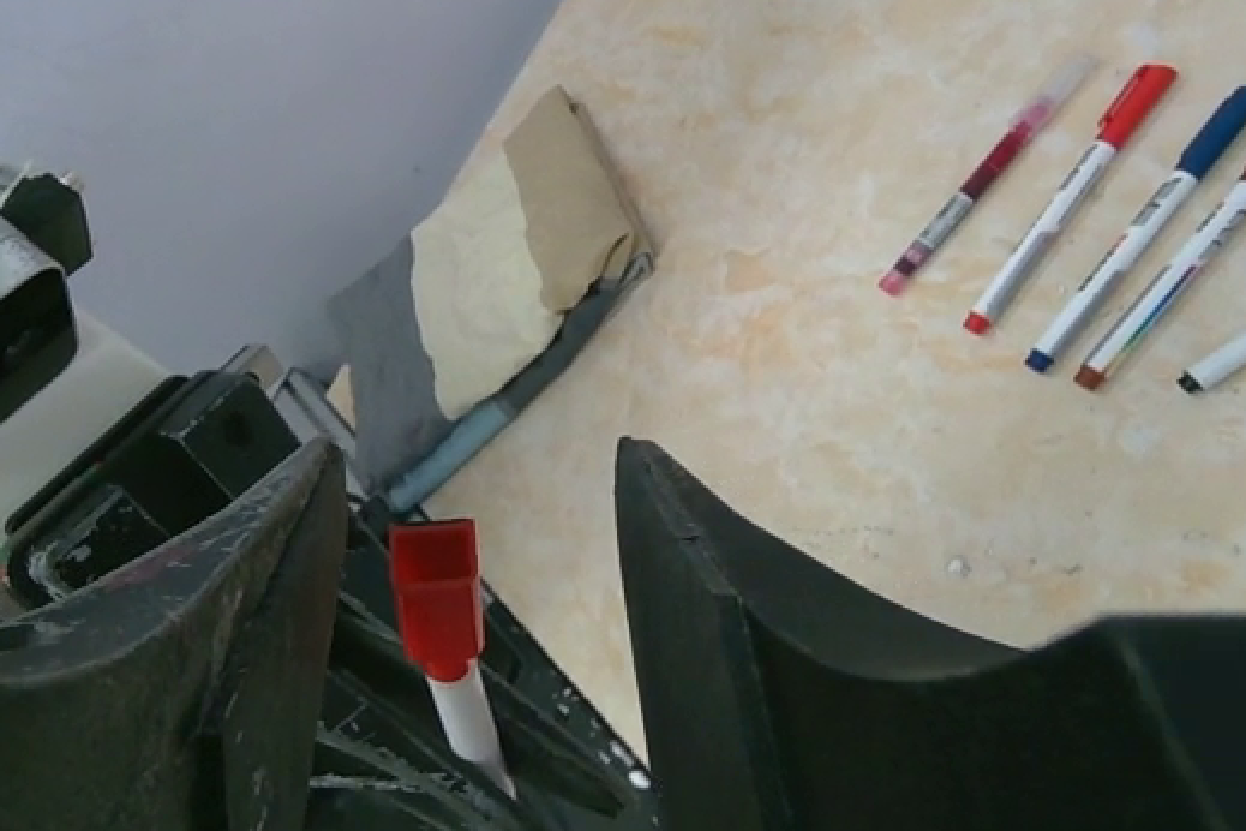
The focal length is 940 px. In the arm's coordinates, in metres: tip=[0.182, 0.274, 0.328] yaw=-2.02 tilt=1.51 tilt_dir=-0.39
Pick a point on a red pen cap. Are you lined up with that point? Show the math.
Red pen cap: at (1151, 80)
Going straight down, the gripper lands at: (1078, 748)
Error right in the picture ~ 0.119 m
Error up in the picture ~ 0.251 m
Picture right, in the arm's axes = (cos(yaw), sin(yaw)) = (cos(-2.02), sin(-2.02)) = (-0.434, -0.901)
Picture up, in the arm's axes = (-sin(yaw), cos(yaw)) = (0.901, -0.434)
Move = error right * picture right + error up * picture up = 0.119 * (-0.434, -0.901) + 0.251 * (0.901, -0.434) = (0.175, -0.216) m
New position = tip + move = (0.182, 0.274) + (0.175, -0.216) = (0.357, 0.058) m
Length of the move = sqrt(0.175**2 + (-0.216)**2) = 0.278 m
Lined up (within 0.02 m)? 0.278 >= 0.02, so no
